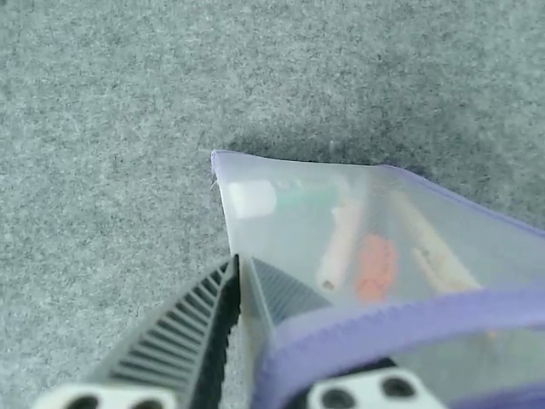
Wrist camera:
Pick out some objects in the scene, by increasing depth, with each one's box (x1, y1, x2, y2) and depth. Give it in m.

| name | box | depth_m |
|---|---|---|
| beige stick | [392, 192, 483, 294] | 0.223 |
| orange object | [356, 234, 398, 303] | 0.233 |

